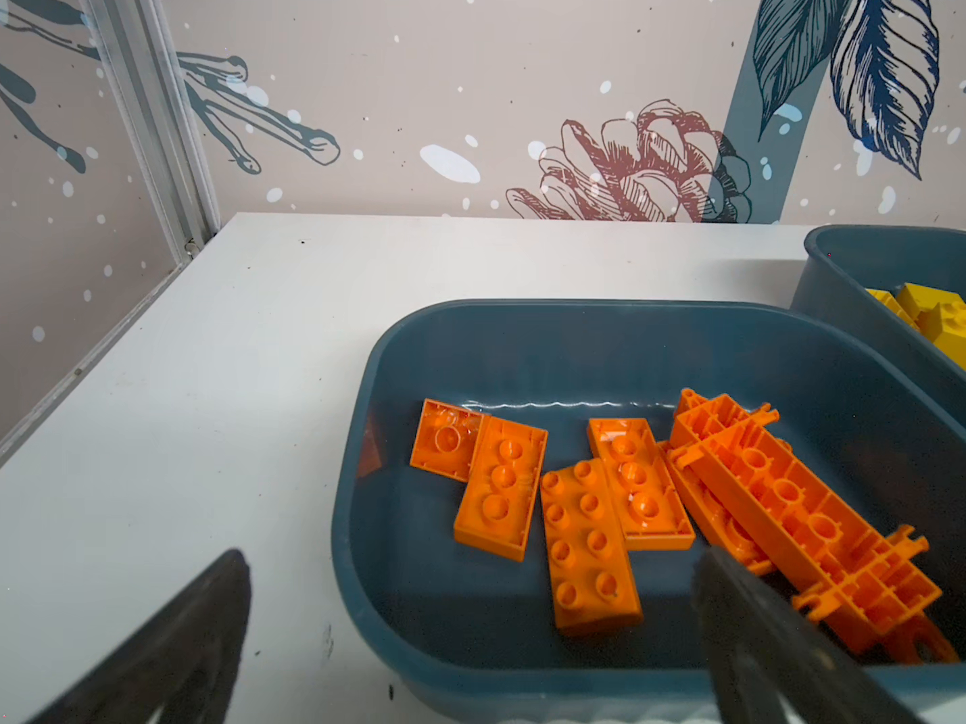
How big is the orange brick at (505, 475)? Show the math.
Real size ≈ 6.4 cm
Edges: (486, 550), (519, 424)
Size in the image = √((519 - 486)² + (550 - 424)²) = 130 px
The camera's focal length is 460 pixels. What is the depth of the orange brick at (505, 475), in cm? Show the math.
Distance from the camera = focal length · real size / size in the image = 460 · 6.4 / 130 = 22.6 cm
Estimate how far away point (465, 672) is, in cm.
11.4
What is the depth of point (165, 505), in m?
0.216
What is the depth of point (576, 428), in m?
0.258
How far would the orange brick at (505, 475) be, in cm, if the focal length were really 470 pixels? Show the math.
Distance from the camera = focal length · real size / size in the image = 470 · 6.4 / 130 = 23.1 cm
